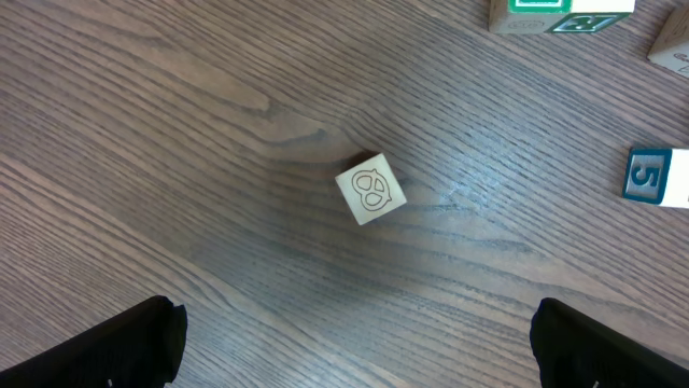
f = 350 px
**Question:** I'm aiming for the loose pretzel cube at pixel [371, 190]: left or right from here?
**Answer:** right

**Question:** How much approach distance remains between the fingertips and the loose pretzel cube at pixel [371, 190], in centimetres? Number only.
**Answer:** 10.1

